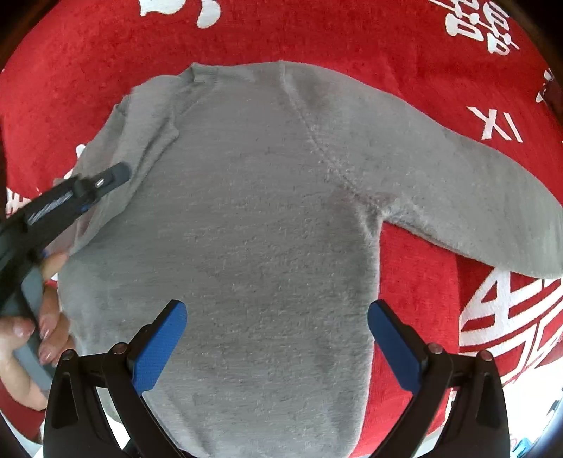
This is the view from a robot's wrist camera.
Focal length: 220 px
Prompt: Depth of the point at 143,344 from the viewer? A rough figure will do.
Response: About 7 centimeters

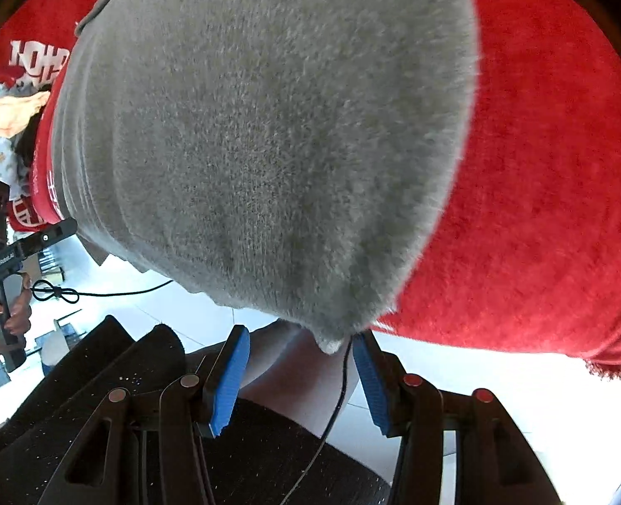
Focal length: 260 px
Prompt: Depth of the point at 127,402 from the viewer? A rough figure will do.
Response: About 6 centimeters

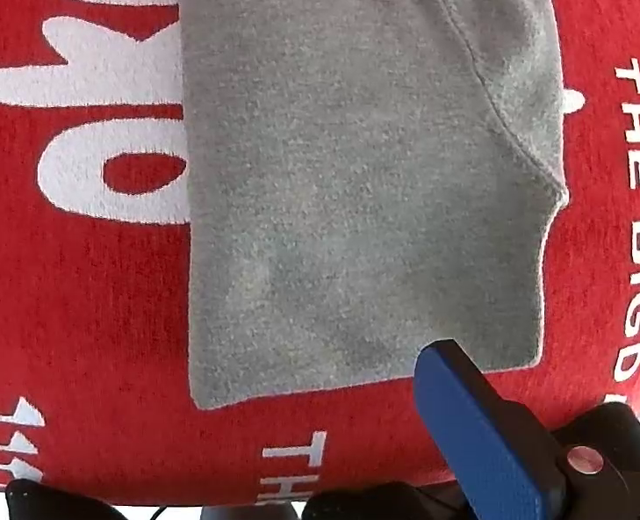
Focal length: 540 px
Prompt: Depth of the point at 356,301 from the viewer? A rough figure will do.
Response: About 28 centimeters

